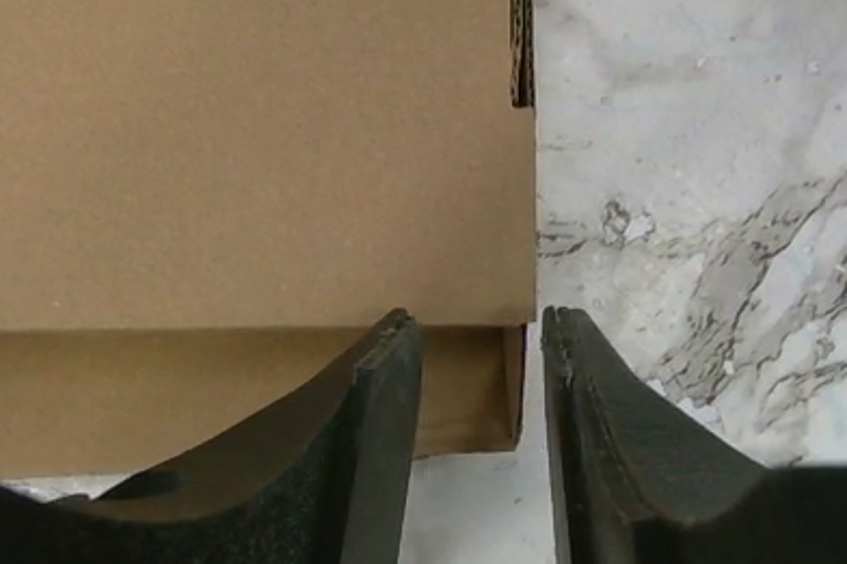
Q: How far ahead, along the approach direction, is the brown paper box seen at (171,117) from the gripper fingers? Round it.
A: 0.03 meters
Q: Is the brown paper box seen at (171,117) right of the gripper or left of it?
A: left
